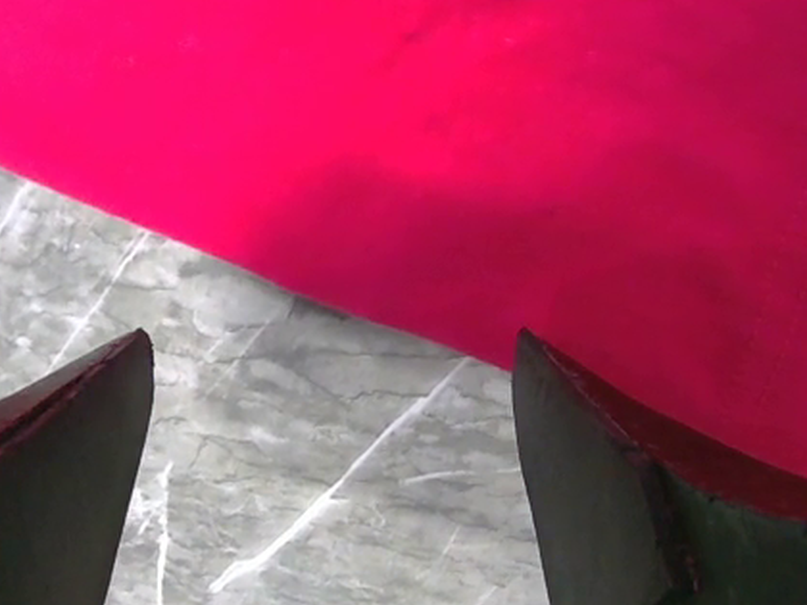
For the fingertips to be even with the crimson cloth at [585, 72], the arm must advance 35 millimeters.
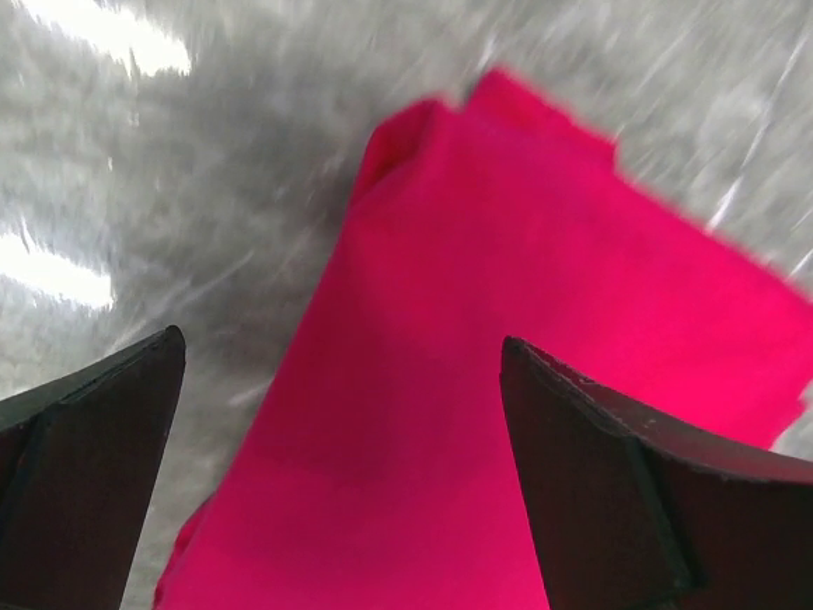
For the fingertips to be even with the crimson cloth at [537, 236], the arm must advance 54 millimeters.
